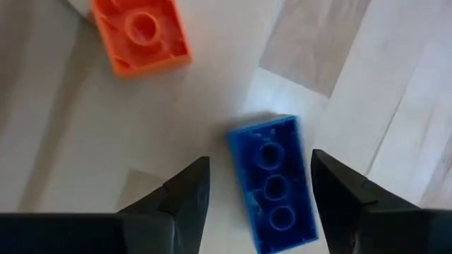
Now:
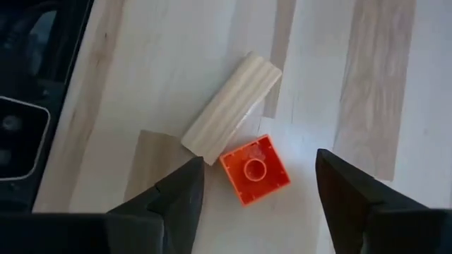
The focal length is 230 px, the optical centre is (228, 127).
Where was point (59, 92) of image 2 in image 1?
out of view
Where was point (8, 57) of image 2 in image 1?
out of view
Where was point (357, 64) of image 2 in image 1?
out of view
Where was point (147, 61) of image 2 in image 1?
out of view
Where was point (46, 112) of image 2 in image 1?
out of view
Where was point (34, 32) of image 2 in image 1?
out of view
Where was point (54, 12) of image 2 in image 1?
out of view
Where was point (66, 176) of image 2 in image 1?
out of view
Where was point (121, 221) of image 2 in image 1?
on the gripper
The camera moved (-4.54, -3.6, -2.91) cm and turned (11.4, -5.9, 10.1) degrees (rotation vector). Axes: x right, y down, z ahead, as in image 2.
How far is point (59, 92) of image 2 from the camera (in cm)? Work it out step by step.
In image 1: out of view, so can't triangulate
Depth by eye ~ 14.6 cm
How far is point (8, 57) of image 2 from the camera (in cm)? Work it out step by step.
In image 1: out of view, so can't triangulate
Depth by eye ~ 13.3 cm
